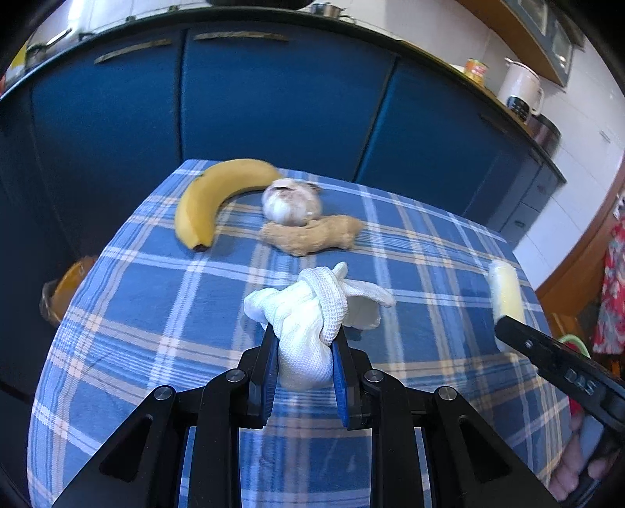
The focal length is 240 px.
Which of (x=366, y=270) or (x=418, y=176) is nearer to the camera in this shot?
(x=366, y=270)

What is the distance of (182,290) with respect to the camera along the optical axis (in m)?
0.156

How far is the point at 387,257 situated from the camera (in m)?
0.221

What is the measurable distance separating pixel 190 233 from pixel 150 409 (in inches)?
5.50

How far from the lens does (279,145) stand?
0.423m

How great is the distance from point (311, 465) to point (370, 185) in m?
0.560

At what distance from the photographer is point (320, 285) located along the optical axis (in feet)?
0.350

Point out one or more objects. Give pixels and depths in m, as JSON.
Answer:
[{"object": "banana", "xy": [211, 199], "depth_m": 0.195}, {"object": "white knotted cloth", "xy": [309, 313], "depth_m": 0.102}, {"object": "blue checked tablecloth", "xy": [156, 313], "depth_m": 0.140}, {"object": "sponge", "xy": [506, 289], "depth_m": 0.149}, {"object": "garlic bulb", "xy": [291, 203], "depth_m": 0.203}]

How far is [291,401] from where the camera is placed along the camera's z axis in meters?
0.123

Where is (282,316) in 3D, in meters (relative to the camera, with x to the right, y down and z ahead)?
(-0.011, 0.022, 0.105)

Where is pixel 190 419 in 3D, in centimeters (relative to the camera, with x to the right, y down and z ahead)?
(-4.0, 5.2, 6.3)

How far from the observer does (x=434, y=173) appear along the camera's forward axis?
545mm

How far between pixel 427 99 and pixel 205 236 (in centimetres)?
52.0

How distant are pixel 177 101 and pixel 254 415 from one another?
46.0 cm

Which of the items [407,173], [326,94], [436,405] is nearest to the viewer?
[436,405]

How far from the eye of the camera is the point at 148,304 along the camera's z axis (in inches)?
5.56

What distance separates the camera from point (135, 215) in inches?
7.71
